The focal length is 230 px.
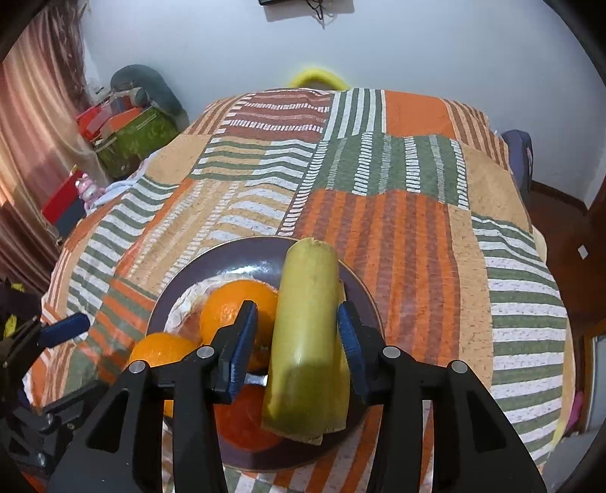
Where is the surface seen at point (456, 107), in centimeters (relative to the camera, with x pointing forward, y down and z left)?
(29.2, -26.4, -29.3)

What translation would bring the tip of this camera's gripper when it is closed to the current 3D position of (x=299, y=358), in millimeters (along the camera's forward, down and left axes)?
(-27, 13, 0)

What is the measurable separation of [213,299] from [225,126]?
0.363 metres

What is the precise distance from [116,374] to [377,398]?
0.811ft

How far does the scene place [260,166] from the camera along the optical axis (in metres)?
0.323

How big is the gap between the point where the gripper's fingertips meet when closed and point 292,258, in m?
0.034

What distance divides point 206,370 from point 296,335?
5.0 centimetres

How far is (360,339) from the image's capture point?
87 mm

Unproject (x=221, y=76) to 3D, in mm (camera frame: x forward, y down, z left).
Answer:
(1001, -987, 423)

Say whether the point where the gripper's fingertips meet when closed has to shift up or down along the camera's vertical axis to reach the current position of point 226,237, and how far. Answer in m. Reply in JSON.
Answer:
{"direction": "up", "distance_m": 0.052}

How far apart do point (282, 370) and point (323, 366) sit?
0.019m

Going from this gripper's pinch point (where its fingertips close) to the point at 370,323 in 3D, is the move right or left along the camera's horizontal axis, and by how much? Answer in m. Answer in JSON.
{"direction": "right", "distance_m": 0.052}

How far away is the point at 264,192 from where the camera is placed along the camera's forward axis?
0.277 metres

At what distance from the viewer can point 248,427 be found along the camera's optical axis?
0.103 meters

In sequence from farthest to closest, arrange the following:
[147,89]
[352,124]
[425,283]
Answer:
[147,89] → [352,124] → [425,283]

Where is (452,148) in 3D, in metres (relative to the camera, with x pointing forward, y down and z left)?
(0.246, -0.142, -0.214)

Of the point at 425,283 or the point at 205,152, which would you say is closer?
the point at 425,283

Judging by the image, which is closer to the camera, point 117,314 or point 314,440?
point 314,440

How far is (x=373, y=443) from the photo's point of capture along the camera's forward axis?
115mm

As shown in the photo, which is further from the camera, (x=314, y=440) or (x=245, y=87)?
(x=245, y=87)

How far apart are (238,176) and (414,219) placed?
0.790 feet

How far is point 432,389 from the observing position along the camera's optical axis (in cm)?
6.0

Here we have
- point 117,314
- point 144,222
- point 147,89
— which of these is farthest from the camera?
point 147,89

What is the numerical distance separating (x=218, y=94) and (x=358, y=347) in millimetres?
1485

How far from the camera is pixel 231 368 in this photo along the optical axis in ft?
0.236

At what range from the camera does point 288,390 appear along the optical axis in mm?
93

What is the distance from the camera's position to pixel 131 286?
0.729ft
